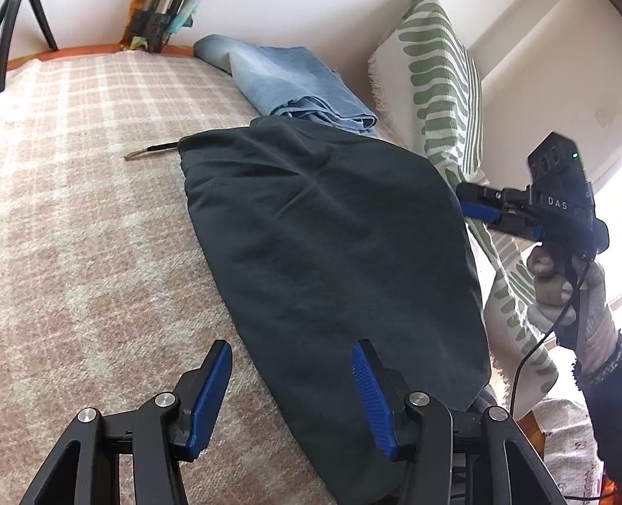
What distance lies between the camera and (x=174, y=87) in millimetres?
271

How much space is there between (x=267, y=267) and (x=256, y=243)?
0.052ft

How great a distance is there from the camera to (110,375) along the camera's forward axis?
0.330 ft

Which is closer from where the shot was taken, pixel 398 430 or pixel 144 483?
pixel 144 483

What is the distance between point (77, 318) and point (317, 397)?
13.7 cm

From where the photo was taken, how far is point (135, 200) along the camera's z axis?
0.533ft

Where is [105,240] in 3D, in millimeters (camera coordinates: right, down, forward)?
(-125, -10, 137)

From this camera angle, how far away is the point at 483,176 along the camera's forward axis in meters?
0.960

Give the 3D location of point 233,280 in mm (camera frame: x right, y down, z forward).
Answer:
(-46, 16, 159)

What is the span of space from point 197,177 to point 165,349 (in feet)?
0.396

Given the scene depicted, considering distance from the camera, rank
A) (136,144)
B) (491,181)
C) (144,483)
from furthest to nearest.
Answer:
(491,181)
(136,144)
(144,483)

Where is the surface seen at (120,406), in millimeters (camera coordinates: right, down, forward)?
(-91, 74, 95)

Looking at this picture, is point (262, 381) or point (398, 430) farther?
point (262, 381)

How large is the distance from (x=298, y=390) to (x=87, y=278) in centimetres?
13.5

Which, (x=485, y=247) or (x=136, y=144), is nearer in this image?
(x=136, y=144)

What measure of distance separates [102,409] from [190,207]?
0.456ft

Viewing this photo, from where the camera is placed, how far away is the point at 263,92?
0.983ft

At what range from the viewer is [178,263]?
15.5cm

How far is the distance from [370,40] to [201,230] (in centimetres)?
77.8

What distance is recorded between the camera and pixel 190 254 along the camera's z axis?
16.4 cm

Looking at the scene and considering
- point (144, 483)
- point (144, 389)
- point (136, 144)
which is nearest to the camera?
point (144, 483)

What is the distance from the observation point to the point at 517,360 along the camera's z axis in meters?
0.508

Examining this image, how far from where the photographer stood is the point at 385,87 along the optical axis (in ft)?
2.020
